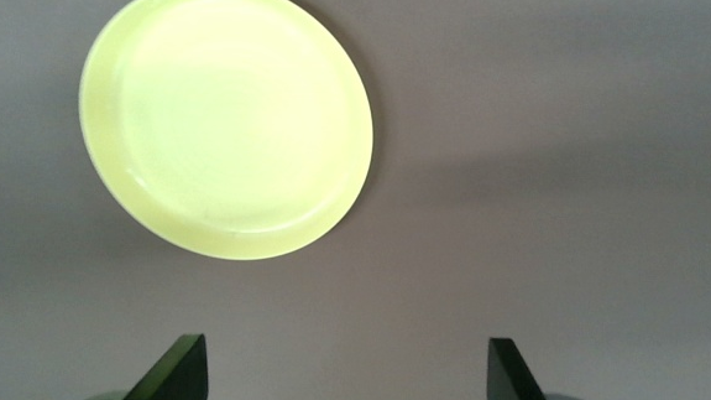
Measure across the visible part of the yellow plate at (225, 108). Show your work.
Physical size ≈ 18.3 cm
Edges: (80, 119), (370, 119)
Size in pixels = 370 − 80 = 290 px
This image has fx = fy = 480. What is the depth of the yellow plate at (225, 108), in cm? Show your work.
Depth = focal length × physical size / size in pixels = 480 × 18.3 / 290 = 30.3 cm
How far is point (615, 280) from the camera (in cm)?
36.6
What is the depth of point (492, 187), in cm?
33.7
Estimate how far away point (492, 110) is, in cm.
31.7
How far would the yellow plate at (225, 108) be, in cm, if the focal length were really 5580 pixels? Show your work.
Depth = focal length × physical size / size in pixels = 5580 × 18.3 / 290 = 352.1 cm
